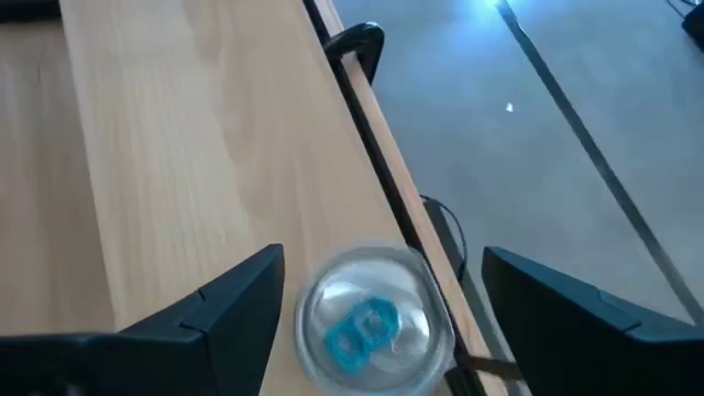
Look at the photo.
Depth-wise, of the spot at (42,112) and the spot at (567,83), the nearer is the spot at (42,112).
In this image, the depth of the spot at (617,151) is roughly 1.57 m.
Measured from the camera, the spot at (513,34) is 1.72 m away.
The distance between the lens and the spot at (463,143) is 1.44 m.
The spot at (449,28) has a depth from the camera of 1.66 m.
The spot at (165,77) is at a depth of 0.28 m.
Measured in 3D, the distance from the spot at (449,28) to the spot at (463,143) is 0.62 m.
